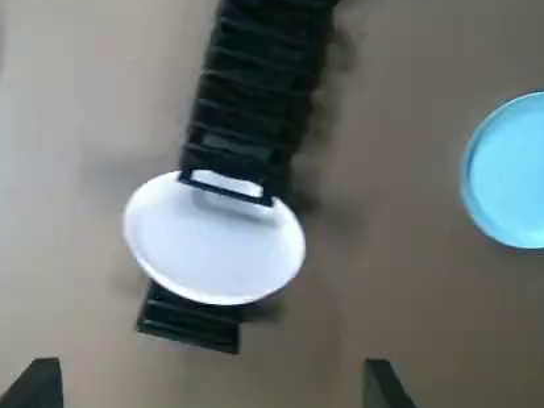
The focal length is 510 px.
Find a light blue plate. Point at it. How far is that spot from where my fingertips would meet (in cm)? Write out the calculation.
Where the fingertips would meet: at (216, 363), depth ≈ 15.6 cm
Light blue plate: at (542, 163), depth ≈ 59.5 cm
Ahead = object depth − fingertip depth = 59.5 − 15.6 = 43.9 cm
Right of the fingertips ≈ 35.8 cm
Down from the fingertips ≈ -8.0 cm
Straight-line distance = √(ahead² + right² + down²) = √(43.9² + 35.8² + (-8.0)²) = 57.2 cm
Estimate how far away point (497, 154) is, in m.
0.59
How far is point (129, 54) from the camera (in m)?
0.57
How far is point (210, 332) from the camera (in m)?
0.57
